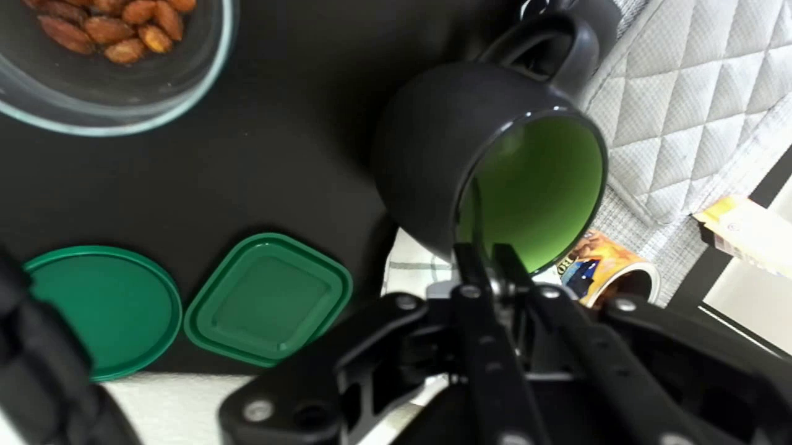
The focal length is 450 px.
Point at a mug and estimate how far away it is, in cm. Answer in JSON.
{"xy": [526, 196], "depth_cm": 24.9}
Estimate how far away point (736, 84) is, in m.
0.38
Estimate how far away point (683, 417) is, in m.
0.07
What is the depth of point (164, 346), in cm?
27.2
